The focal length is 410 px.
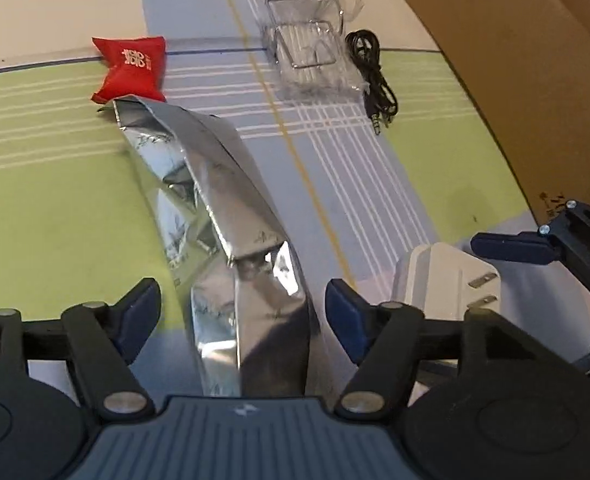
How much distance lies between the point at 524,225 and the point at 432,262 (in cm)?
14.7

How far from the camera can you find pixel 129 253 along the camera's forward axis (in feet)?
0.585

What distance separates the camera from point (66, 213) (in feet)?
0.567

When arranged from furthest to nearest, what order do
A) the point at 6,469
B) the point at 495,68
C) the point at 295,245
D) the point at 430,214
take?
the point at 495,68 > the point at 430,214 > the point at 295,245 > the point at 6,469

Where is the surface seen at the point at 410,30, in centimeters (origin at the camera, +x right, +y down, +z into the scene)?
(11.8, -19.7, 34.5)

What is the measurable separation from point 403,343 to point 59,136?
0.194 meters

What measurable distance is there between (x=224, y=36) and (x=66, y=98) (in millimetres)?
120

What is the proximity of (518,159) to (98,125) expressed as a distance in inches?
12.47

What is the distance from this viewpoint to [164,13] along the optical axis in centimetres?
24.4

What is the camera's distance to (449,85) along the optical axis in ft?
1.085

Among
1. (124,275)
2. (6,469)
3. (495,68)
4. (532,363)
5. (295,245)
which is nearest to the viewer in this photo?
(6,469)

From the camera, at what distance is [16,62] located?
7.40 inches

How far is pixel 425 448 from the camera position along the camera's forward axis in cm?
5.4

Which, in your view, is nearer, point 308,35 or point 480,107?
point 308,35

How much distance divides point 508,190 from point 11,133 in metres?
0.355

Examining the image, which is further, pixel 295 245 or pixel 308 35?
pixel 308 35

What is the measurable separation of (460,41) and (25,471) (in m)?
0.403

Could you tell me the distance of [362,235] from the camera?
230 mm

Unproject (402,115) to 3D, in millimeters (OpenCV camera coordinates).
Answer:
(83, -91, 287)

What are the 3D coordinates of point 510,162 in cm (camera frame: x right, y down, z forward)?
(18.8, -6.0, 31.0)

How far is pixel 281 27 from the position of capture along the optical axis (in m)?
0.250

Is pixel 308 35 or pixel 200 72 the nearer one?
pixel 200 72

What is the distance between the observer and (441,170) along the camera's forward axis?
0.914 ft
